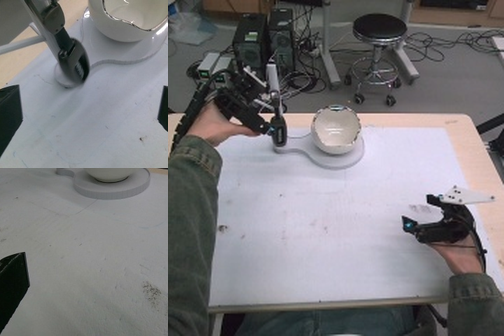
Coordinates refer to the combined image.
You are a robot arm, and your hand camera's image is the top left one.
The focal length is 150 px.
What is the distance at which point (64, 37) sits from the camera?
0.183m

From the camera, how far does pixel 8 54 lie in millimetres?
333

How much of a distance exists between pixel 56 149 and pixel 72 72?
135 millimetres

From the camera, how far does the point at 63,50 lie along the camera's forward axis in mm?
194

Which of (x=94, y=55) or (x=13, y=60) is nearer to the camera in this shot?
(x=94, y=55)

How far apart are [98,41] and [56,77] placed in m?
0.108

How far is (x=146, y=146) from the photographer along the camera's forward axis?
0.810 feet

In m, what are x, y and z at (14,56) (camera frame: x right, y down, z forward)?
(-0.157, -0.061, 0.330)

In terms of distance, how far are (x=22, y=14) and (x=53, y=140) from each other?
3.863ft

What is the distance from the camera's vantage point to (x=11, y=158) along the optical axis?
0.253 meters

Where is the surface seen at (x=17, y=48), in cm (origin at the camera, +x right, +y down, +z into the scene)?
(-6.5, -3.5, 14.3)

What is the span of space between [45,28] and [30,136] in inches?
7.64

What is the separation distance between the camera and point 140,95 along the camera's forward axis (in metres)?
0.272

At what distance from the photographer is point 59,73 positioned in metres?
0.279

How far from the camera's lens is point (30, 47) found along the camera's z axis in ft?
1.099

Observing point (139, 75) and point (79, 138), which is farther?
point (139, 75)

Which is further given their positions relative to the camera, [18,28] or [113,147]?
[18,28]
